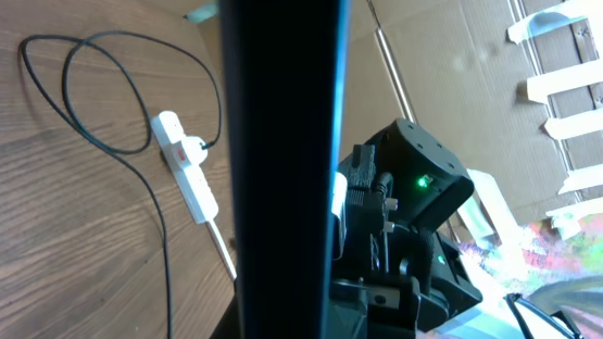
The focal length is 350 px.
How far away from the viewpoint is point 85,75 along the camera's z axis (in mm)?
486

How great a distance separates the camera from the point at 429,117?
36.48 inches

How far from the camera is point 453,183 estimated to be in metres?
0.236

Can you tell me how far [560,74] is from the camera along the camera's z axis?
0.860 metres

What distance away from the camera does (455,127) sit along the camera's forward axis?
0.922 metres

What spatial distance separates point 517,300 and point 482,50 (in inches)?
28.25

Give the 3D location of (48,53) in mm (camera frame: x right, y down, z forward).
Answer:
(-327, -149, 436)

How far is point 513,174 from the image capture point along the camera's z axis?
926 mm

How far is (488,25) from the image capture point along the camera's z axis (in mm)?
861

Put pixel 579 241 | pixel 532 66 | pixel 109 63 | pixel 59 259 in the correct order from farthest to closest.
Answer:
pixel 579 241 > pixel 532 66 > pixel 109 63 > pixel 59 259

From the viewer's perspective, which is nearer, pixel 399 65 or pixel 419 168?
pixel 419 168

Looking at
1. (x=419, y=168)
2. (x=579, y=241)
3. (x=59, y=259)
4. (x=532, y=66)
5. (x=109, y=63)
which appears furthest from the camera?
(x=579, y=241)

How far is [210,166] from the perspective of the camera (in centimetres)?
74.4

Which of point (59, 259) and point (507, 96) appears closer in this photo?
point (59, 259)

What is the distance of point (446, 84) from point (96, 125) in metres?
0.794

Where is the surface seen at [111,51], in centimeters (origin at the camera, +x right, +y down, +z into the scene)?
(-31.1, -19.3, 55.9)

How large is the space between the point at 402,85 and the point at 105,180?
2.406 feet

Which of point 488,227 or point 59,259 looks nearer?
point 59,259

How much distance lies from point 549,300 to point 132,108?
1.134 m

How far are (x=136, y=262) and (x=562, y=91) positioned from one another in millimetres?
990

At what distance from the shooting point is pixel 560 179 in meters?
0.912

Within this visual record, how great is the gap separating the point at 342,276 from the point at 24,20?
19.42 inches

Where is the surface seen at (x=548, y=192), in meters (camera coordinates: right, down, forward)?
(0.630, 0.060, 0.923)
